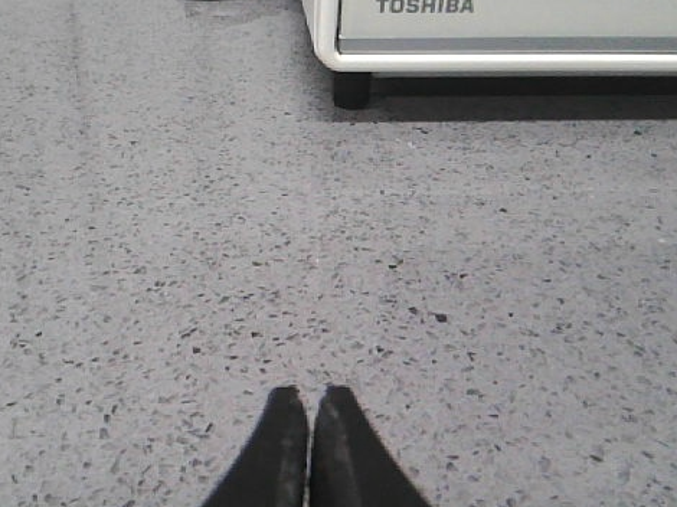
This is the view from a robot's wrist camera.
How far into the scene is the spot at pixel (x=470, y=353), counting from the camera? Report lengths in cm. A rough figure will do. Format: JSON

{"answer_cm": 20}

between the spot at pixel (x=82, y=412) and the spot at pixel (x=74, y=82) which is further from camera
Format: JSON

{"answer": "spot at pixel (x=74, y=82)"}

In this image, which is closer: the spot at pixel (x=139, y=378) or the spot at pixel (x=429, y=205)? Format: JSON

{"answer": "spot at pixel (x=139, y=378)"}

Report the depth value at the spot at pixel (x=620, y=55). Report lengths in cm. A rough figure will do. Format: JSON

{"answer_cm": 30}

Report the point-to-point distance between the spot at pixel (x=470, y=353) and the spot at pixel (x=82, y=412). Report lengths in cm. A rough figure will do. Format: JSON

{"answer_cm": 11}

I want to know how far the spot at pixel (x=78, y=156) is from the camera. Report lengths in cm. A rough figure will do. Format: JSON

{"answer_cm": 29}

